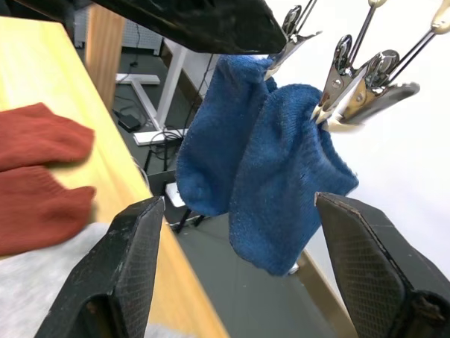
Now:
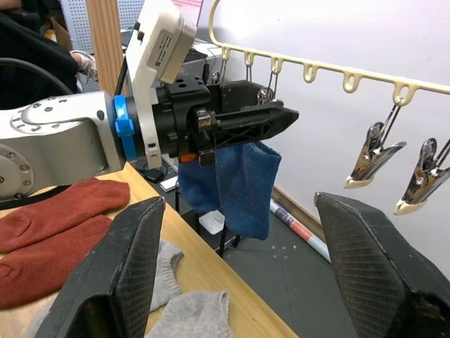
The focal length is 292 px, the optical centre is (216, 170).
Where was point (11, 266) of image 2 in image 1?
out of view
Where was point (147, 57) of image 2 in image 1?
out of view
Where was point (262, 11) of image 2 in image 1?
out of view
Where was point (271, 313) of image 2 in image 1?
out of view
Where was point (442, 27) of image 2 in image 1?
out of view
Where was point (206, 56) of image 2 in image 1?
hidden
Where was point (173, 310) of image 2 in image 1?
out of view
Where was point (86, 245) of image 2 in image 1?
[3, 209]
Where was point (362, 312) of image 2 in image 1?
on the gripper
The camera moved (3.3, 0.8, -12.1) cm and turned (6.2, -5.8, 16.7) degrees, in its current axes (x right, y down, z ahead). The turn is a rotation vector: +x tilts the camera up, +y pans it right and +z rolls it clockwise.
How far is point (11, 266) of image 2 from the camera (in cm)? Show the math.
Same point in image 1: out of view, so can't triangulate
Estimated depth ≈ 32.7 cm
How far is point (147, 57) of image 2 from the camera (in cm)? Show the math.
Same point in image 1: out of view, so can't triangulate
Estimated depth ≈ 17.5 cm
